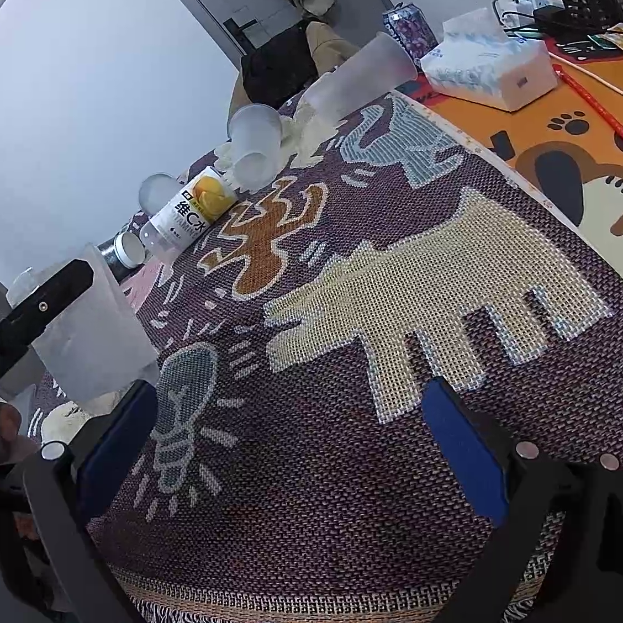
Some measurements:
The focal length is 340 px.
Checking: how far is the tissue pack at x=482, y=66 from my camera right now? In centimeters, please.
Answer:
22.7 cm.
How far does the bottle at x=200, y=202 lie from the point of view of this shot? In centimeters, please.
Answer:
40.4 cm.
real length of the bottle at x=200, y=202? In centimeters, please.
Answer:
13.3 cm.
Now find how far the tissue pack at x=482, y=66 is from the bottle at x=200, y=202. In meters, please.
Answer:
0.353 m.
